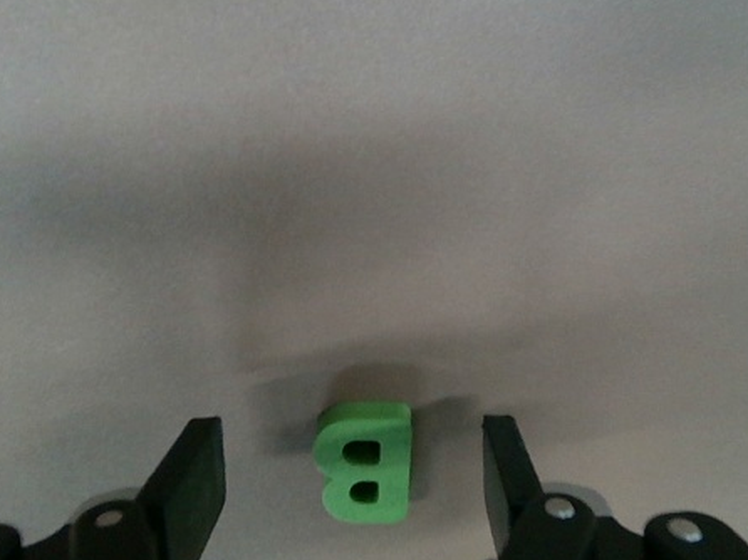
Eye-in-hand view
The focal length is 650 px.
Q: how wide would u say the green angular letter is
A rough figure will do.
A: about 22 mm
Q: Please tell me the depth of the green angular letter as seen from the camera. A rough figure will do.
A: about 160 mm
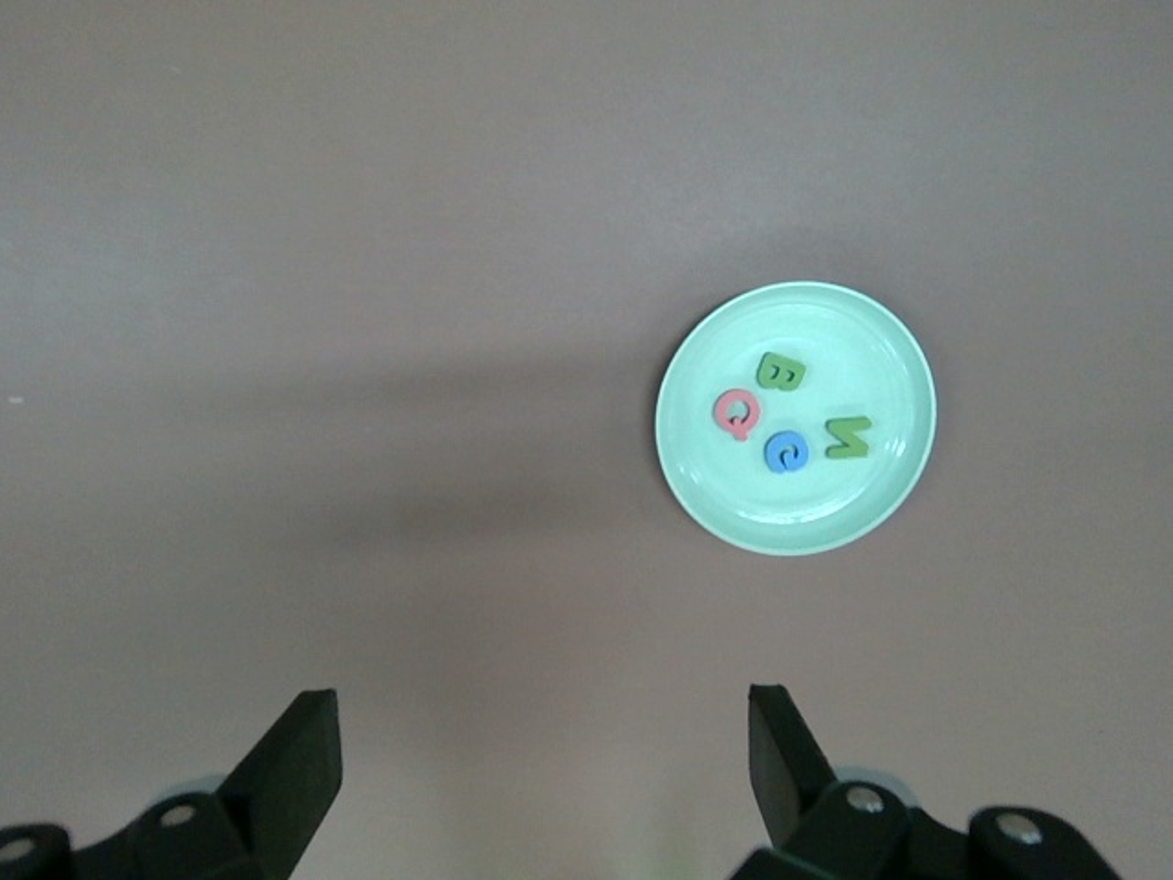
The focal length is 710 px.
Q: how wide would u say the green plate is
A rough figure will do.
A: about 197 mm
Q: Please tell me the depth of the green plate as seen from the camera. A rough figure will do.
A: about 520 mm
